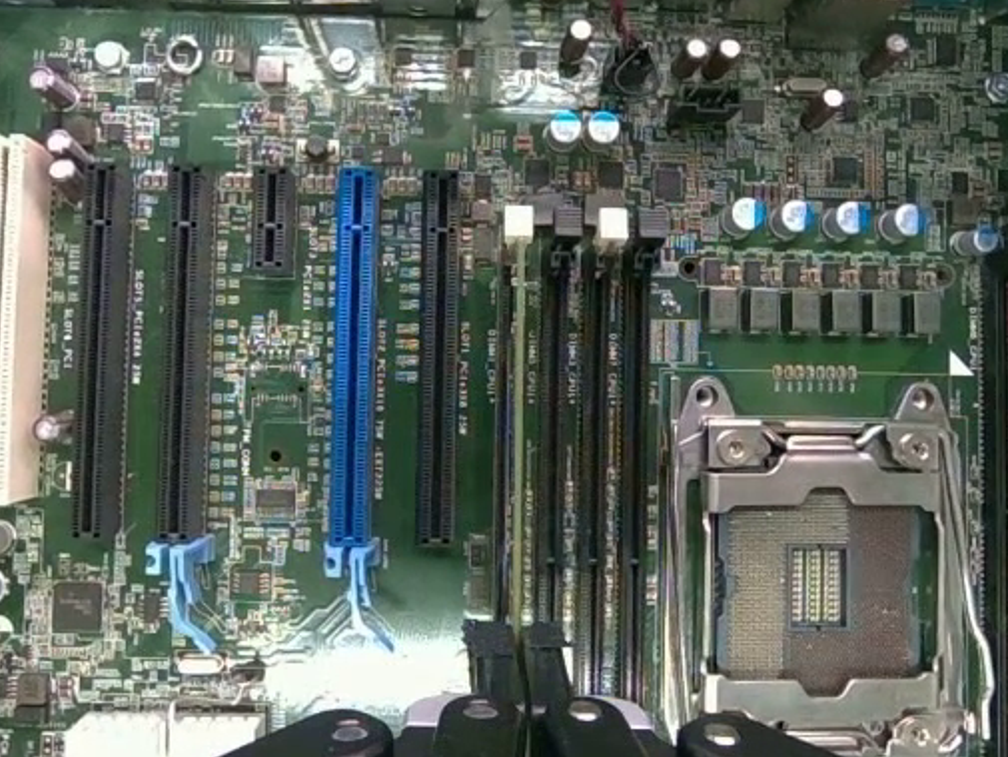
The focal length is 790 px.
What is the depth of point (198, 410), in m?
0.193
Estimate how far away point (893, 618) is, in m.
0.195
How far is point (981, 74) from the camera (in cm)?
20.5
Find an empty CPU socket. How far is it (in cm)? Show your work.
Pixel: (817, 564)
Opposite edges: (820, 492), (820, 694)
Apparent span = 694 - 492 = 202 px
Physical span ~ 5.0 cm
Distance from the camera = focal length * physical span / apparent span = 790 * 5.0 / 202 = 19.6 cm
